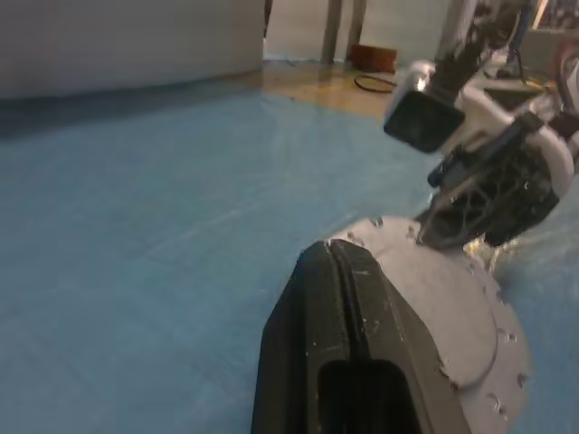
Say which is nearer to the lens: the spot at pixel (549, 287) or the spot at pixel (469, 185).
The spot at pixel (469, 185).

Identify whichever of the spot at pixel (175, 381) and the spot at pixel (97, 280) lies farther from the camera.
The spot at pixel (97, 280).

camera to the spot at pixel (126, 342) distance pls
16.5 cm.

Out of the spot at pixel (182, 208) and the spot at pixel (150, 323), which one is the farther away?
The spot at pixel (182, 208).

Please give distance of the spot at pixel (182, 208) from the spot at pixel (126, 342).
12.7 cm.

